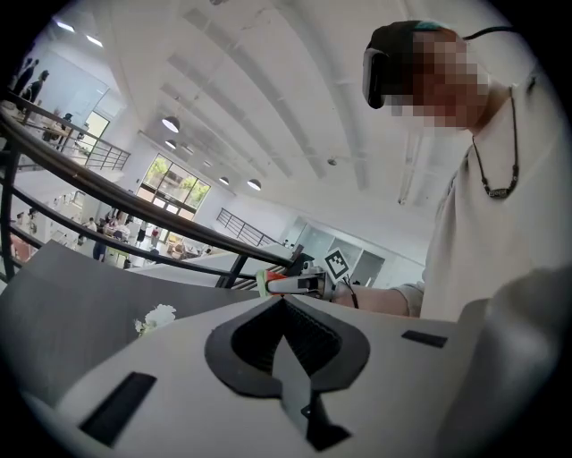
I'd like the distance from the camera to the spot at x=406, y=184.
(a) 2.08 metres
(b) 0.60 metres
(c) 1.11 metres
a

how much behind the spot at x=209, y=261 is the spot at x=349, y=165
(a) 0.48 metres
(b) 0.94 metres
b

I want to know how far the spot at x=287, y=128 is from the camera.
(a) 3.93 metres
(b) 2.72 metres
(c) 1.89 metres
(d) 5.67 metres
b

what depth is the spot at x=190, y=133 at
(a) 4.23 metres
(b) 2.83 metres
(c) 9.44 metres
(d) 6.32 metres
a

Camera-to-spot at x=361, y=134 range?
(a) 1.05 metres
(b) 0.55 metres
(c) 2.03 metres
c

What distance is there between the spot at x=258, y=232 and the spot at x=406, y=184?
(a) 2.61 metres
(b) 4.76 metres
b

